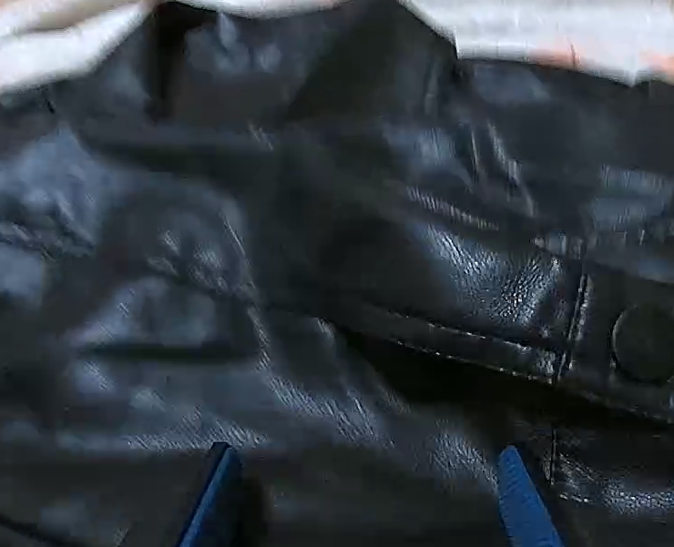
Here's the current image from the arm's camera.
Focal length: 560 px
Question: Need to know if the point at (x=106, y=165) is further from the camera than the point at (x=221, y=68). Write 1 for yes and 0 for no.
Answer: 0

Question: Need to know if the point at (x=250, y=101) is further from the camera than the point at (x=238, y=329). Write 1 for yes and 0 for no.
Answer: 1

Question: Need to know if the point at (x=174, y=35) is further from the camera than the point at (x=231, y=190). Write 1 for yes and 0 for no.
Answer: 1

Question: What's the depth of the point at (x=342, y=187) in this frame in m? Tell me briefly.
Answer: About 0.15 m.

